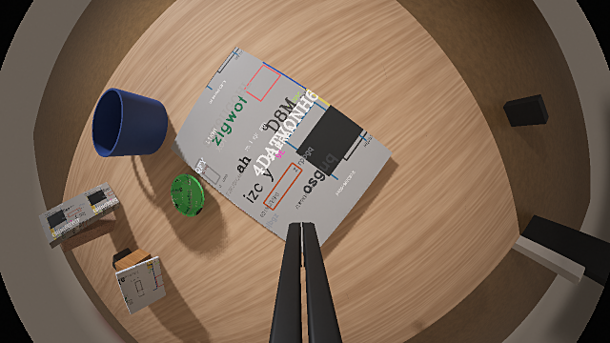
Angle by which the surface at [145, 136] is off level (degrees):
90
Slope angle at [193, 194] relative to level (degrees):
0
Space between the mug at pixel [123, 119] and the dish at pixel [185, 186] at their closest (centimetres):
6
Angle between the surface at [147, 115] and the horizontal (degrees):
90
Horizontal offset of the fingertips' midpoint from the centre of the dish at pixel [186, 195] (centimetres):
17
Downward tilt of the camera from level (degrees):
84
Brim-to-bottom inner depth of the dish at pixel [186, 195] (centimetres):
1
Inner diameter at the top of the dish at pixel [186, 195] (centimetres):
5
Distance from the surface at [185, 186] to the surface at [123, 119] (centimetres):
13
